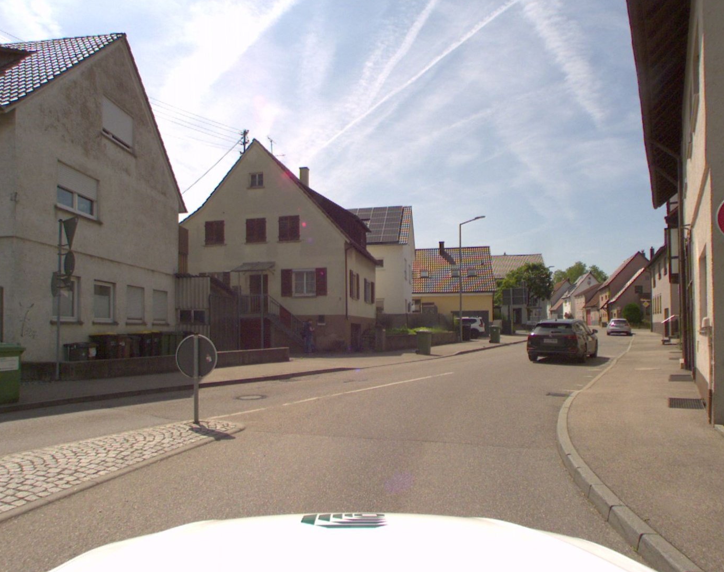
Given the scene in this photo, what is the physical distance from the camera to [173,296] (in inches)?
807

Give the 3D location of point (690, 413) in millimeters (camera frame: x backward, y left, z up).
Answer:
(-7323, -4564, -1783)

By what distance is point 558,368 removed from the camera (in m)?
15.3

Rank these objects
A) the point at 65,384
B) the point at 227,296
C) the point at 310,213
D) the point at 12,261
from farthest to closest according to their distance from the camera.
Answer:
the point at 310,213 → the point at 227,296 → the point at 12,261 → the point at 65,384

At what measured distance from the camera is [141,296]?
17959 mm

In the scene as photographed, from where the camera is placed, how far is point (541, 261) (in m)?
69.5

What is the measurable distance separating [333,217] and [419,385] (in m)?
17.6

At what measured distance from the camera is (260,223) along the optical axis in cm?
2561

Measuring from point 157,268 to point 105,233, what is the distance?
3.52 m

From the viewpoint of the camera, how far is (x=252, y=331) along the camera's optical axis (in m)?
24.1

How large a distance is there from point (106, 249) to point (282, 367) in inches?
261

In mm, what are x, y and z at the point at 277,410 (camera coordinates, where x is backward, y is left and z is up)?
(-8284, 1429, -2044)

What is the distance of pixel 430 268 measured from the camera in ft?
165

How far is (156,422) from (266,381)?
5703 mm

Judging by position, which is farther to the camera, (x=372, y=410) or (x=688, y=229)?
(x=372, y=410)

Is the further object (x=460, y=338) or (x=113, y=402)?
(x=460, y=338)

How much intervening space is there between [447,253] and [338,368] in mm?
37720

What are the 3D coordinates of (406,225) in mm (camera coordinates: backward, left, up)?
(-37895, -3042, 4251)

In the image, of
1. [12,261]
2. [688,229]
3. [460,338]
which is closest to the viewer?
[688,229]

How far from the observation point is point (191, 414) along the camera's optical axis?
7948mm

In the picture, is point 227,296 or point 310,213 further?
point 310,213

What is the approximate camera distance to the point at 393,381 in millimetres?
12037

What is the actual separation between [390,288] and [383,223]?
17.2ft
